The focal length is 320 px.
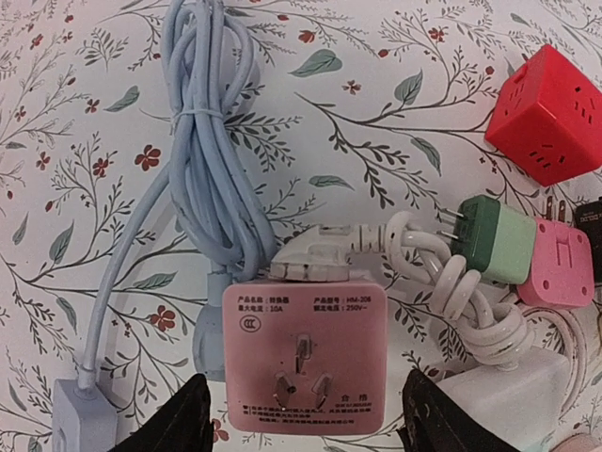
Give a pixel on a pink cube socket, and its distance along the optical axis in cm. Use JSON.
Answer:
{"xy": [306, 354], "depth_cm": 10.7}

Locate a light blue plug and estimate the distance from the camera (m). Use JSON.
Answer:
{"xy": [207, 339], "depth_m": 0.121}

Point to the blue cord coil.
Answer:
(201, 141)

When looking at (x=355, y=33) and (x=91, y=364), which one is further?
(x=355, y=33)

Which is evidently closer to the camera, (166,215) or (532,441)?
(532,441)

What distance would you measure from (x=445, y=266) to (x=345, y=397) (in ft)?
0.212

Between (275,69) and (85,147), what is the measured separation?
13.7 centimetres

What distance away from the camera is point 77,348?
6.37 inches

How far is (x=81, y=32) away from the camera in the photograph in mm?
191

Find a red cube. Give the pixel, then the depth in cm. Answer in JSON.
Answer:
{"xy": [555, 114], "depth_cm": 12.6}

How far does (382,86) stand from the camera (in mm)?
187

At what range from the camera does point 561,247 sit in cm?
15.7

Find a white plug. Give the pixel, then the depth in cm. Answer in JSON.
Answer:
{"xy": [315, 257], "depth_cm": 12.4}

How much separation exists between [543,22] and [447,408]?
0.339m

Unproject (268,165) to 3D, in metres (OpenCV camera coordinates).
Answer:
(-0.019, -0.033, 0.179)

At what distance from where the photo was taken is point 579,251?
0.511ft

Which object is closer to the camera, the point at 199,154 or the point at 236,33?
the point at 199,154

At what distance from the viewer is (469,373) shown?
122mm

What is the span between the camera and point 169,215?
174 mm

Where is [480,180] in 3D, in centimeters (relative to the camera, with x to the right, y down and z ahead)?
(11.2, -2.8, 18.1)

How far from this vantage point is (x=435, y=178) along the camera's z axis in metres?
0.180
